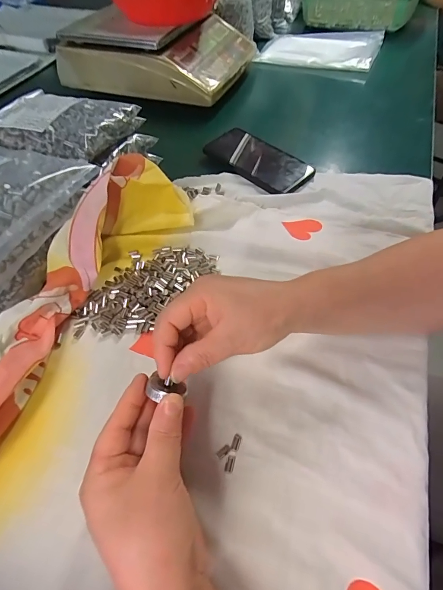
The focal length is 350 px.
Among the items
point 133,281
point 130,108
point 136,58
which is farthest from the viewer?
point 136,58

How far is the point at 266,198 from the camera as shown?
0.45 m

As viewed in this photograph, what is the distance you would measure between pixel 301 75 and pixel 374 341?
0.66 meters

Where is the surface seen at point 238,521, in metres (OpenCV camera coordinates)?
(0.012, 0.158, 0.244)

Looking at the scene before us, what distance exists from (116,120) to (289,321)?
13.73 inches

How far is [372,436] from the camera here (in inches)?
10.74

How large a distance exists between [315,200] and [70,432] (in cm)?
38.2

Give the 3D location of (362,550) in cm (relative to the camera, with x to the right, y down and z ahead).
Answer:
(9.2, 16.8, 23.1)

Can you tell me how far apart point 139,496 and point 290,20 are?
1164mm

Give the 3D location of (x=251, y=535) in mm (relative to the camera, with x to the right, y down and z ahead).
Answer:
(20, 164, 239)

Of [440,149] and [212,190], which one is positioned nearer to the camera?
[212,190]

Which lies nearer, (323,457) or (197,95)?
(323,457)

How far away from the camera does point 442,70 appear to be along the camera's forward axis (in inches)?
43.61

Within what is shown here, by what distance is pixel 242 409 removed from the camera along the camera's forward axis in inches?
11.39

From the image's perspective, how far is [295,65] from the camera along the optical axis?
0.74 metres

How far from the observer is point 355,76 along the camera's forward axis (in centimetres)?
70.3

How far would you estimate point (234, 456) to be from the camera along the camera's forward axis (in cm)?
26.9

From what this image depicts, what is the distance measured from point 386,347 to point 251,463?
0.16 metres

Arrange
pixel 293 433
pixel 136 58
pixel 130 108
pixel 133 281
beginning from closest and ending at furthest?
pixel 293 433
pixel 133 281
pixel 130 108
pixel 136 58

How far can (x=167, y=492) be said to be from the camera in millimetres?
197

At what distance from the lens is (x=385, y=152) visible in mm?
555

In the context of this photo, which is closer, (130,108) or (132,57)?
(130,108)

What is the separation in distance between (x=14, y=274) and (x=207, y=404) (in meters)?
0.22
